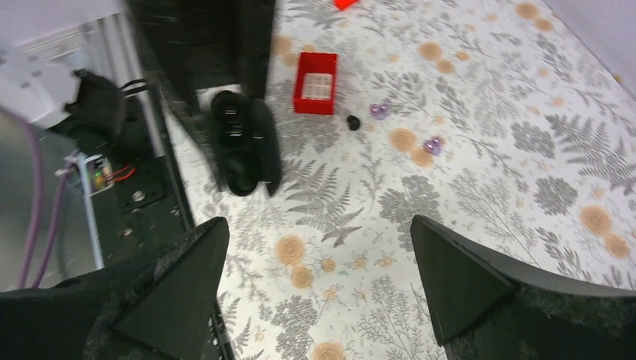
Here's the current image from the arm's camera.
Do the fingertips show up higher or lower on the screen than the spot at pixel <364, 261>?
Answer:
higher
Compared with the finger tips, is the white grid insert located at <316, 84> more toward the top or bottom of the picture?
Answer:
top
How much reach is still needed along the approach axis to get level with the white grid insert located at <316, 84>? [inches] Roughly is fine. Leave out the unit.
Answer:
16
